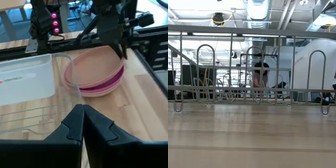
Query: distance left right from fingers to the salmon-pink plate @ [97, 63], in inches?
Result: 3.3 to the right
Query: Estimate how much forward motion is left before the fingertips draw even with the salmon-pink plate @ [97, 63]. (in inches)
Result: 15.3
